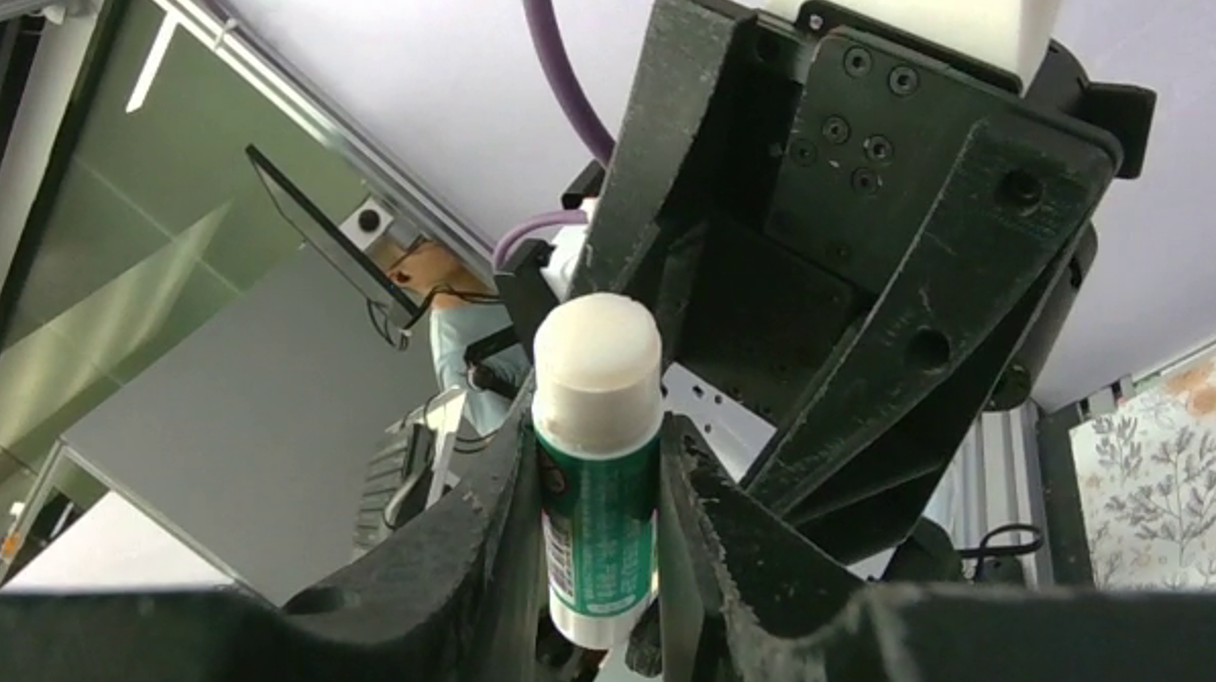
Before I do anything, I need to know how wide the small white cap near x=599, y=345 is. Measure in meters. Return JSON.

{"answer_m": 0.017}

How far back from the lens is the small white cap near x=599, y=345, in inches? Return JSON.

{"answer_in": 4.7}

